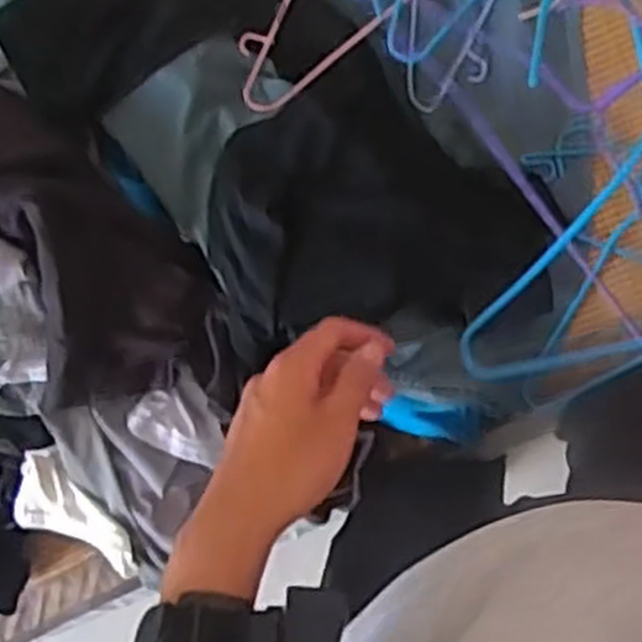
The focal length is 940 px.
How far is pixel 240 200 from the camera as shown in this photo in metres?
0.842

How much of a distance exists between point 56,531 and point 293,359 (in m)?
0.590

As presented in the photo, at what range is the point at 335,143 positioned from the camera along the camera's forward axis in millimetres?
829

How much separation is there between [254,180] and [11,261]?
0.736 ft

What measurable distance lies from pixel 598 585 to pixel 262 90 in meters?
0.576

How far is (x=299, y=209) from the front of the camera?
831 millimetres

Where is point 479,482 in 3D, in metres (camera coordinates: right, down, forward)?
(0.182, 0.184, 1.067)

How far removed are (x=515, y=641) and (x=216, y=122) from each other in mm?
579

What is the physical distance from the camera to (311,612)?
45.1cm

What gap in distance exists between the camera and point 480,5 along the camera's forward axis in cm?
85.3

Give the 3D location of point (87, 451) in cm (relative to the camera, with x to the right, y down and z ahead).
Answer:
(-22.6, 12.6, 93.2)

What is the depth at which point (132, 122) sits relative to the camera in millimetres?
890

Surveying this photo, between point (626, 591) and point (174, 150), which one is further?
point (174, 150)

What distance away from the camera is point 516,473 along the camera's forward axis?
1.193 metres

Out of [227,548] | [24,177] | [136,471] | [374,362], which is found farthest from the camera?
[136,471]

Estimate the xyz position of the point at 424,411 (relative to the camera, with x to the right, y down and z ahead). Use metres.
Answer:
(0.101, 0.088, 0.910)

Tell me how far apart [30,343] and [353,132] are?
1.149 ft

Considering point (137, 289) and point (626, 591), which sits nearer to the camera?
point (626, 591)

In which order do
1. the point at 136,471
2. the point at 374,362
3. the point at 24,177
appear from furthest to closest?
1. the point at 136,471
2. the point at 24,177
3. the point at 374,362

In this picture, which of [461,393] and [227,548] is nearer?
[227,548]

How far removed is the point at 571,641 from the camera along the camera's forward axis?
0.416 m

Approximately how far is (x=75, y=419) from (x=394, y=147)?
0.396 metres

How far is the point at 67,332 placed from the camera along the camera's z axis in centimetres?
85.8
